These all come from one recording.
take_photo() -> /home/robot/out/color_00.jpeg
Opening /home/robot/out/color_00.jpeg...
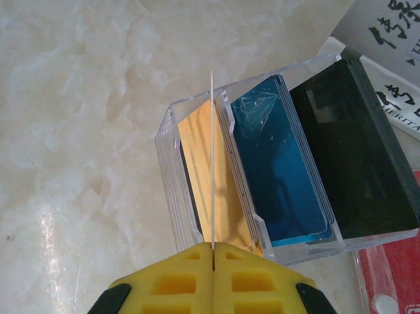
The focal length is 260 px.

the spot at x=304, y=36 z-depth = 0.223 m
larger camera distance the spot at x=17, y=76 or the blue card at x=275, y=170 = the spot at x=17, y=76
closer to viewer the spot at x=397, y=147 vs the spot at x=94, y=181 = the spot at x=397, y=147
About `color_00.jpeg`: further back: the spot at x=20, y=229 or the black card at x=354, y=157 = the spot at x=20, y=229
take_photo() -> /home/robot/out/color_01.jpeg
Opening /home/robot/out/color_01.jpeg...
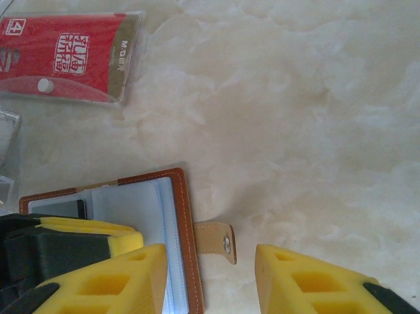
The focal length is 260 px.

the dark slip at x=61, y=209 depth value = 0.211 m
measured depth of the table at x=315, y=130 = 0.166 m
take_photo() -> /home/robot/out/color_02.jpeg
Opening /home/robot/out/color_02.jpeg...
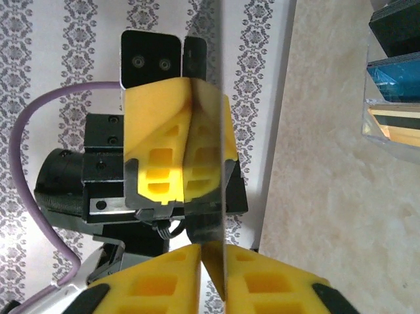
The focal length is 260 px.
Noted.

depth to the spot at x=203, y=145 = 0.087 m
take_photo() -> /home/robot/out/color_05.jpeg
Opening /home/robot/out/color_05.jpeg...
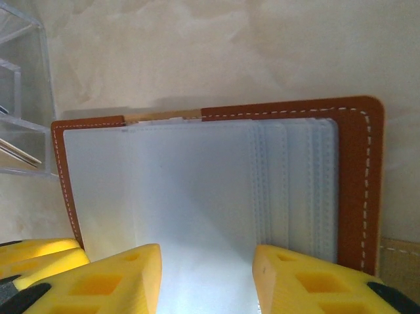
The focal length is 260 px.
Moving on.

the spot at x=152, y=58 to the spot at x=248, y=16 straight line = 0.045 m
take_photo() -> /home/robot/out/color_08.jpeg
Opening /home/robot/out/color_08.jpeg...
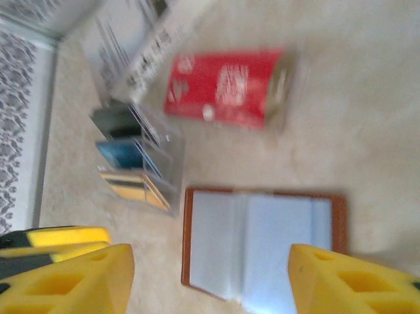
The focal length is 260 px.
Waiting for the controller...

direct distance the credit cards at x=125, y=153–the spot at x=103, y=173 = 0.054 m
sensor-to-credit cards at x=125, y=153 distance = 0.289 m
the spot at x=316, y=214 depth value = 0.195 m
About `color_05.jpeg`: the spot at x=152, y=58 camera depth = 0.111 m
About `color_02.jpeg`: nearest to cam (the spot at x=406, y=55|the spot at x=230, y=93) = the spot at x=406, y=55
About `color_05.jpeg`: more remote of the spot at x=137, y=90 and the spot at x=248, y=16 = the spot at x=137, y=90
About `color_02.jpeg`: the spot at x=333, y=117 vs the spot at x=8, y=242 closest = the spot at x=333, y=117
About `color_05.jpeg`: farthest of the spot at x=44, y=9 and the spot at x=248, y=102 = the spot at x=44, y=9
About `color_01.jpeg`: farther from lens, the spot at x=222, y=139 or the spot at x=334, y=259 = the spot at x=222, y=139
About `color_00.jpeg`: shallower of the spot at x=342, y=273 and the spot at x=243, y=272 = the spot at x=243, y=272
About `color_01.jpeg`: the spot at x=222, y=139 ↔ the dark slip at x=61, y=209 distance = 0.145 m
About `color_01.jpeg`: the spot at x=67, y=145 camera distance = 0.227 m
